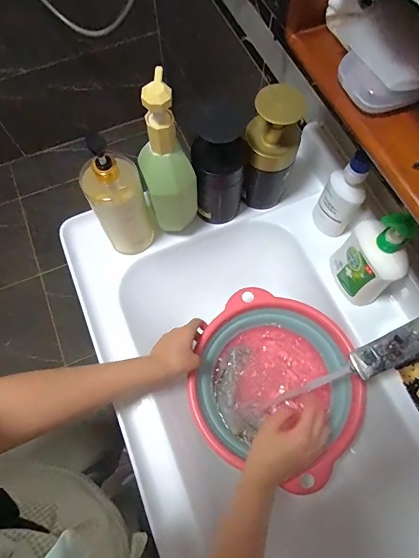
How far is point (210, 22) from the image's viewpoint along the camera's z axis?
103.8 centimetres

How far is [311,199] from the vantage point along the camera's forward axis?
26.01 inches

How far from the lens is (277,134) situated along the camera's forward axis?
515mm

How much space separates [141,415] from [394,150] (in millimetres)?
459

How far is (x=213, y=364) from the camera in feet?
2.06

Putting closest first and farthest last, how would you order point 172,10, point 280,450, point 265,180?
point 280,450, point 265,180, point 172,10

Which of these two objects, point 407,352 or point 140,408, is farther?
point 140,408

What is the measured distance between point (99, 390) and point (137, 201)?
258mm

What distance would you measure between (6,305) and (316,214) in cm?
143.4

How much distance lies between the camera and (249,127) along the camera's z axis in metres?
0.53

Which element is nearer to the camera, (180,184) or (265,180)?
(180,184)

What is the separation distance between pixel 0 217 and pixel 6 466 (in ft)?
5.01

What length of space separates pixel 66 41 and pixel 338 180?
4.132 feet

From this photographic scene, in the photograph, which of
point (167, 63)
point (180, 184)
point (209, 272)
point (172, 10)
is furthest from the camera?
point (167, 63)

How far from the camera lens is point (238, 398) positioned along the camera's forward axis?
1.981 ft

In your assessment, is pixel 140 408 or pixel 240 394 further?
pixel 240 394

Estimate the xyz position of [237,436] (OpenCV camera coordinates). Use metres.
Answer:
(0.045, 0.258, 0.583)

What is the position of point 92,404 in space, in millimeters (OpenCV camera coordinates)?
(-136, 145, 413)

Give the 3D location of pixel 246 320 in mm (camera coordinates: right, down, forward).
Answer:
(65, 73, 625)

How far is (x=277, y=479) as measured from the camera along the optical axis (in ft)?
1.38

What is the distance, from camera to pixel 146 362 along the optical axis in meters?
0.47

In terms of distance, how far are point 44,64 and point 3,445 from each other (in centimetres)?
144.2

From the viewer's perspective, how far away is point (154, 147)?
0.44 m
